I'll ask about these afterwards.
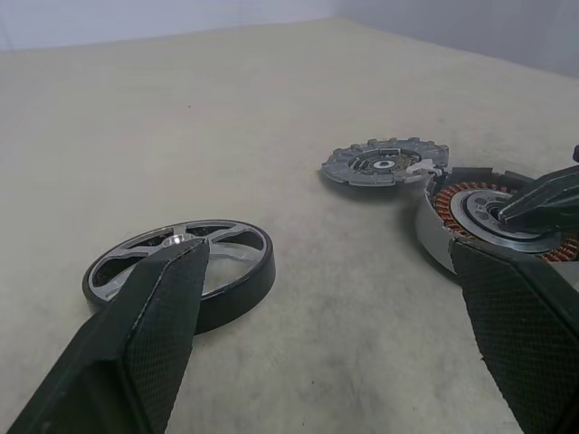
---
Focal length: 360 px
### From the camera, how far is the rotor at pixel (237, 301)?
approx. 14.6 centimetres

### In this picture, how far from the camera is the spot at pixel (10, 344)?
approx. 14.2 centimetres

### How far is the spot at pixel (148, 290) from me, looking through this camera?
approx. 6.8 centimetres

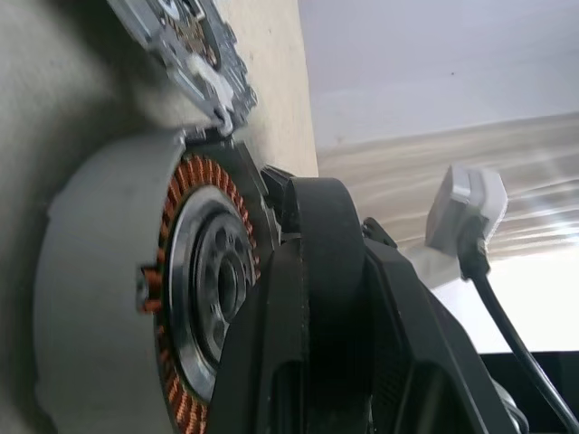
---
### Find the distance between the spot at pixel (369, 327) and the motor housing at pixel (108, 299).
approx. 4.8 centimetres

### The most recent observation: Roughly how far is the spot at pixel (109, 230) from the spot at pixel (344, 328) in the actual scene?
approx. 4.7 centimetres

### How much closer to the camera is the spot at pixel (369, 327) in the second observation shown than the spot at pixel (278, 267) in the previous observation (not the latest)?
11.6 centimetres

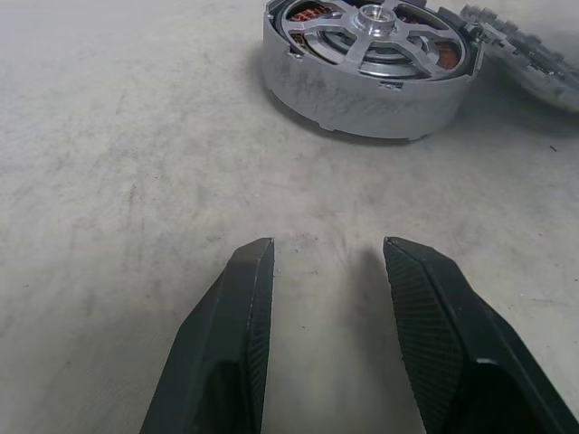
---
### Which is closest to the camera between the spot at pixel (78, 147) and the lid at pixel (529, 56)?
the spot at pixel (78, 147)

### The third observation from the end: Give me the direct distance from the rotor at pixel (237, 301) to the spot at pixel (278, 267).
approx. 4.2 centimetres

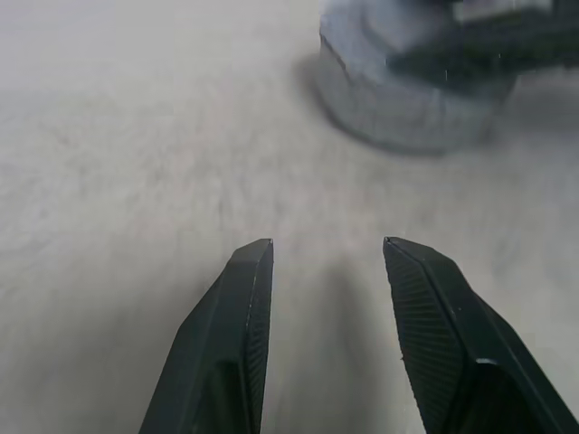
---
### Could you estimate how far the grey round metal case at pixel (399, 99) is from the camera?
approx. 13.9 centimetres

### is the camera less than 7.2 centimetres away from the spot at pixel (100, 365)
nope

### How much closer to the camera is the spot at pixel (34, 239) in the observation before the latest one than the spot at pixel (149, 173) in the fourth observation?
3.4 centimetres

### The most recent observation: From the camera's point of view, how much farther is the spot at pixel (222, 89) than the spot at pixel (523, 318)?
approx. 5.7 centimetres

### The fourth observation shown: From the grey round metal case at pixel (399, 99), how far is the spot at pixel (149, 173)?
approx. 10.0 centimetres

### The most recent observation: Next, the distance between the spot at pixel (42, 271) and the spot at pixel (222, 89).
approx. 10.9 centimetres

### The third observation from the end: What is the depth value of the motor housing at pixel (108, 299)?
approx. 6.1 centimetres

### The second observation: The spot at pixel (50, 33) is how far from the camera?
approx. 7.5 centimetres

